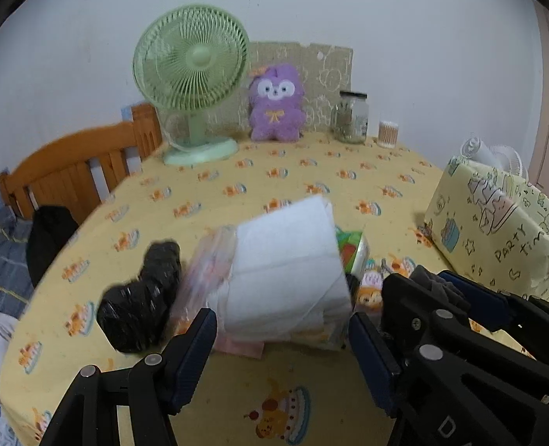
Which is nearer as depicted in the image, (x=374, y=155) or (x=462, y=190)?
(x=462, y=190)

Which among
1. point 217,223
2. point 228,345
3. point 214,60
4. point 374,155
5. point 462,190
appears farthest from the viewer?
point 374,155

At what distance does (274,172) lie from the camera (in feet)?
1.288

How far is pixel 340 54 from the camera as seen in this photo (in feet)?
1.771

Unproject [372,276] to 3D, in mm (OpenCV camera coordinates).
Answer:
(70, 38, 160)

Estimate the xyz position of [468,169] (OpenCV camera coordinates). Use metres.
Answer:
(0.178, -0.056, 0.167)

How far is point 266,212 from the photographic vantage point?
284mm

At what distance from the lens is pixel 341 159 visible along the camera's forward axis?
1.503 feet

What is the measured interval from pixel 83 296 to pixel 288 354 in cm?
19.9

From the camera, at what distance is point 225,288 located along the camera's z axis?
0.127m

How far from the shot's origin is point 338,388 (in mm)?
114

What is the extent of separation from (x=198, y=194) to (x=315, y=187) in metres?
0.167

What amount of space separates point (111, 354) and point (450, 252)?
31.5 centimetres

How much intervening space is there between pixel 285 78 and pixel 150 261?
0.553 meters

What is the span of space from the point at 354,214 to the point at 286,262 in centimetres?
18.7

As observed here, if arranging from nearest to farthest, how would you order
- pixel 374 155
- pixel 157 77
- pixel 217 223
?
pixel 217 223 → pixel 157 77 → pixel 374 155

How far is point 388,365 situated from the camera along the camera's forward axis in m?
0.059

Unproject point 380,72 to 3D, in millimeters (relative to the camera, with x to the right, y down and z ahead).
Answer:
(306, -458, 564)

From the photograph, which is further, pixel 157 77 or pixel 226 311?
pixel 157 77

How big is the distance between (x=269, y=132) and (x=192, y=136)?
18.5 centimetres

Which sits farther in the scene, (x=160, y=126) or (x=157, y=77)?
(x=160, y=126)

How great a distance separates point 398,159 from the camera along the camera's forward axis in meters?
0.488

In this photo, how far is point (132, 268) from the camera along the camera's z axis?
20.6cm
